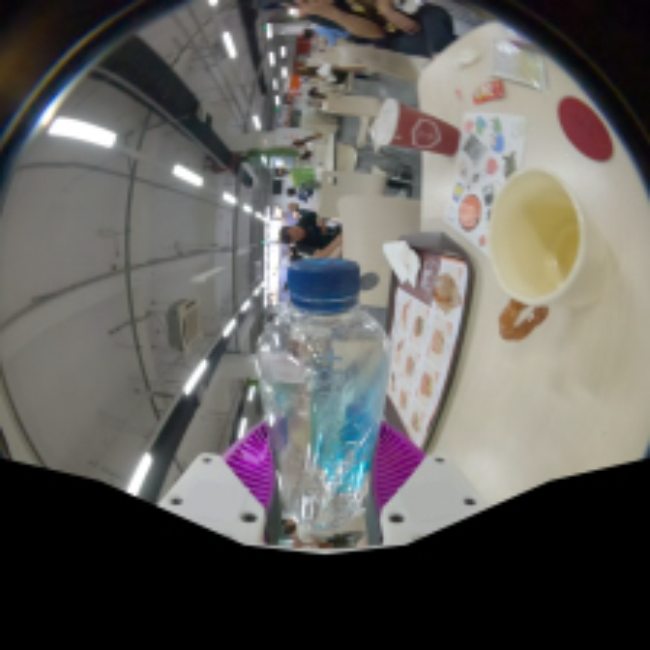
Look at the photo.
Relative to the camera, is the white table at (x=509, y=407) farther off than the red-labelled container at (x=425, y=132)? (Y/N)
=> N
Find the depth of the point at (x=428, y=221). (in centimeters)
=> Approx. 42.9 centimeters
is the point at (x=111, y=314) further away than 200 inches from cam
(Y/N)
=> N
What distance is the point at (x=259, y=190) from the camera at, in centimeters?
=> Approx. 722.0 centimeters
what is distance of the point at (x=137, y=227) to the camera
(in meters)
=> Approx. 2.946 meters
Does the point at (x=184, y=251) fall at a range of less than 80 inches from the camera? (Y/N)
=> N
